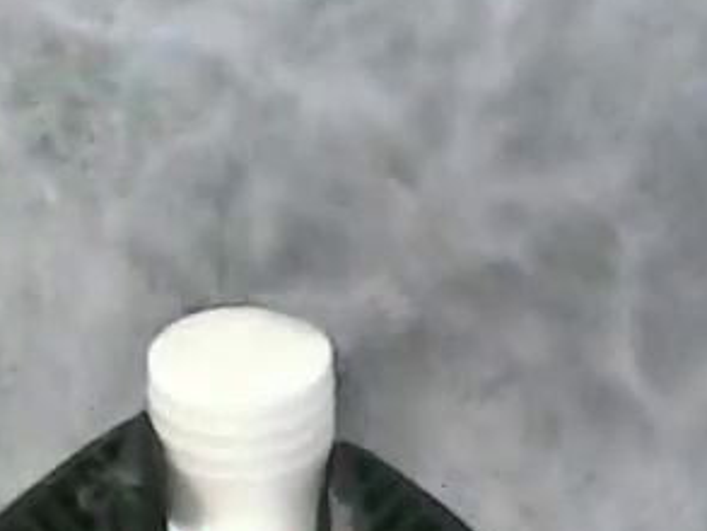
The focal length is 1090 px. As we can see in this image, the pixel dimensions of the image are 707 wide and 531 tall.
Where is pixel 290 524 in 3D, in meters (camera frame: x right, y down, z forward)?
(-0.007, 0.029, 0.121)

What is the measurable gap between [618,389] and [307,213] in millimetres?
43

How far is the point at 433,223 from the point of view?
11.9 centimetres

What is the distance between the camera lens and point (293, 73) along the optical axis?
0.361 ft

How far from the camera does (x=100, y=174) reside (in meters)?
0.115

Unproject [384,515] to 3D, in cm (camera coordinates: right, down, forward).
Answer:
(0.3, 2.7, 11.6)

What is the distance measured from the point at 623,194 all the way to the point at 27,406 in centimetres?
7.3

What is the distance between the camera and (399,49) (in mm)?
109

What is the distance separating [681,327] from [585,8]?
40 millimetres

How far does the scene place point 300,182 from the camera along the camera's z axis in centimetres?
11.6

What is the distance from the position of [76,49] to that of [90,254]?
0.92 inches

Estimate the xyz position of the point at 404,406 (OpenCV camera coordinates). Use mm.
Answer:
(6, 17, 130)

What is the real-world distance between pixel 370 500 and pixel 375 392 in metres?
0.015

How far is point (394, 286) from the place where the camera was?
12.2cm

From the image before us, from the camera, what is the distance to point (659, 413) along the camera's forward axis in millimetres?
132

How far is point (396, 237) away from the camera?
0.119 m

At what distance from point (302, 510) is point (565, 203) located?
0.045 metres

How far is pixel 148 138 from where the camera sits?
113mm
